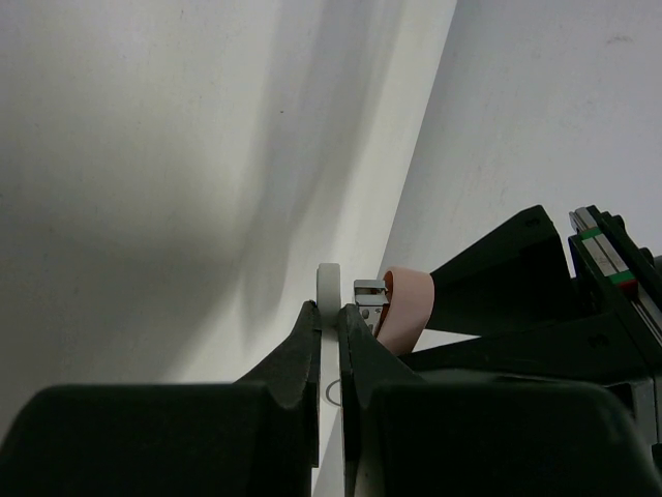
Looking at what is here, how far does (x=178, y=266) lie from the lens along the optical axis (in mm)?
112

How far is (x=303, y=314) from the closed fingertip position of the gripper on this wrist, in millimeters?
20

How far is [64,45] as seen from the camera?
0.213ft

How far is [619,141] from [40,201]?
24.35 inches

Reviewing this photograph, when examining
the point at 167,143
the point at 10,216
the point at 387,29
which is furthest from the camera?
the point at 387,29

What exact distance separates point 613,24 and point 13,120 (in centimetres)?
64.3

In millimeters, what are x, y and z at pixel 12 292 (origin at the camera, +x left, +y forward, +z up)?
(56, 69, -7)

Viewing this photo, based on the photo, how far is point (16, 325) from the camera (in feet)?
0.23

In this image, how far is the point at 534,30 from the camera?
520mm

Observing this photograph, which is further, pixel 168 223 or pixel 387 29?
pixel 387 29

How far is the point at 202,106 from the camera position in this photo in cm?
10.1

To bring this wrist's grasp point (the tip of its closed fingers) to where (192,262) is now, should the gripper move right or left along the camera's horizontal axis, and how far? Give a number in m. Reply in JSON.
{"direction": "left", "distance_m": 0.040}

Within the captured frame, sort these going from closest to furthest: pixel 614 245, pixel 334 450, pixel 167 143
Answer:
1. pixel 167 143
2. pixel 614 245
3. pixel 334 450

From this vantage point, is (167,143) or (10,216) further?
(167,143)

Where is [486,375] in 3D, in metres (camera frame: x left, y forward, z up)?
(-0.049, 0.133, -0.040)

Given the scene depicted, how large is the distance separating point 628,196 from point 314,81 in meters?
0.52

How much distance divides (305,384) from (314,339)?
32 millimetres

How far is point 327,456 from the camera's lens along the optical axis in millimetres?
656

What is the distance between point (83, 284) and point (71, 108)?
35 mm

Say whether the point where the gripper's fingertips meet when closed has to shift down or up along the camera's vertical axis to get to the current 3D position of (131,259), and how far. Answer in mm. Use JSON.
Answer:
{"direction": "up", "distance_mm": 20}

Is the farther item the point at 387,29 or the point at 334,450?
the point at 334,450

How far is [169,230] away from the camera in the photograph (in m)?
0.10

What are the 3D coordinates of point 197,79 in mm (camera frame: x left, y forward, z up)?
(34, 97, 42)

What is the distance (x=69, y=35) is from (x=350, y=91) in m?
0.16

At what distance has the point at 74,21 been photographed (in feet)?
0.21

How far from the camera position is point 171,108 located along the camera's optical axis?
92mm

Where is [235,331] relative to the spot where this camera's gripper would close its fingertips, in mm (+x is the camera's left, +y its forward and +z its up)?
(38, 14, -10)
